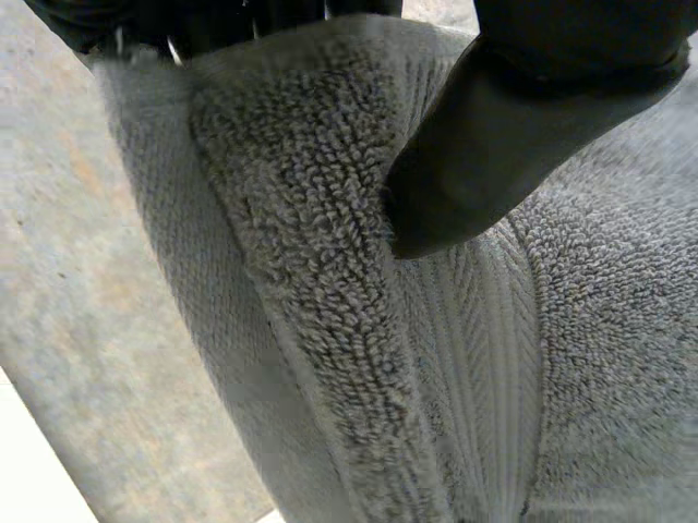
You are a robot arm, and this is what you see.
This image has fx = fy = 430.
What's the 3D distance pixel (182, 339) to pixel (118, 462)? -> 19.9 cm
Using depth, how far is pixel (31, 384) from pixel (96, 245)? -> 21.4 cm
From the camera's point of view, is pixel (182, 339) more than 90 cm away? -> no
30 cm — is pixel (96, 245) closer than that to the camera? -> no
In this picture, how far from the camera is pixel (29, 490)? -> 57.1 cm
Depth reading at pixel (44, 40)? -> 60.6 cm
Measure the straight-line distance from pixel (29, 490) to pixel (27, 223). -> 36.5 cm
